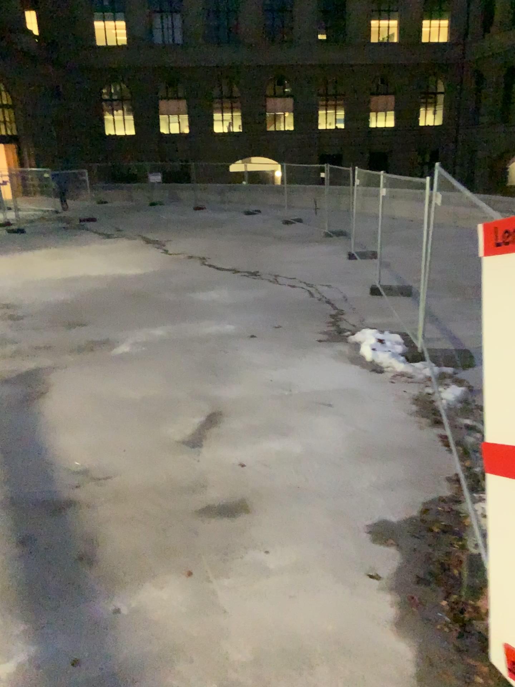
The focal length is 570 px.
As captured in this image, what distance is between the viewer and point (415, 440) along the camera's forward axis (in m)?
4.77

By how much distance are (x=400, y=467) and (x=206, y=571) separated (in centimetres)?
176

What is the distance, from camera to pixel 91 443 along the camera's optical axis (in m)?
4.88

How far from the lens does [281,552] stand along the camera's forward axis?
11.7ft

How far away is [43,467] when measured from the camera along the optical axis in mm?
4516

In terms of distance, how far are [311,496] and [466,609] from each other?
1.31 metres

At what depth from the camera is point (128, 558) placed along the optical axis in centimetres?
354

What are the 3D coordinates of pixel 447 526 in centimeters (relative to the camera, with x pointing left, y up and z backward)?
(-126, -125, -375)

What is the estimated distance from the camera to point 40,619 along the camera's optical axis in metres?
3.10

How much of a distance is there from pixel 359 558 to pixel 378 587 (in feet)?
0.83

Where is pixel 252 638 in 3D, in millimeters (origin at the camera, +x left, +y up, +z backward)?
(22, -1569, -2963)

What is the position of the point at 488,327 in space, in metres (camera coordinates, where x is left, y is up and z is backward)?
(-1.07, 0.04, -2.64)

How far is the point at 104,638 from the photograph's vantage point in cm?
297

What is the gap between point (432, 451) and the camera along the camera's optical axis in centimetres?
461

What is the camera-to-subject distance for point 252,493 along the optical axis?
4.14m

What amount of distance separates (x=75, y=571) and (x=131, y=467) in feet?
3.72
